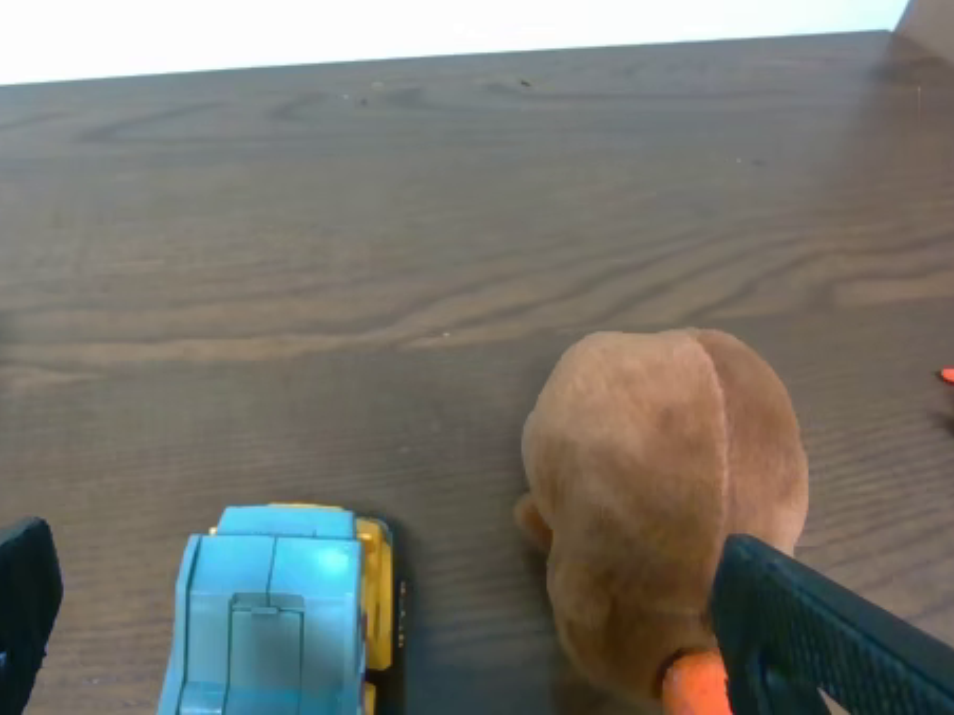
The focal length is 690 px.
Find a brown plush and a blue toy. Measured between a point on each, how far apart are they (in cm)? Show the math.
Brown plush: at (665, 462), depth ≈ 18.4 cm
Blue toy: at (285, 585), depth ≈ 16.2 cm
Difference in the image plane ≈ 10.2 cm
Depth difference = 18.4 - 16.2 = 2.2 cm
Distance = √(difference in the image plane² + depth difference²) = √(10.2² + 2.2²) = 10.4 cm
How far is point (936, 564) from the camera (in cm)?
24.4
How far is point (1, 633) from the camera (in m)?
0.083
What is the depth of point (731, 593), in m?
0.091
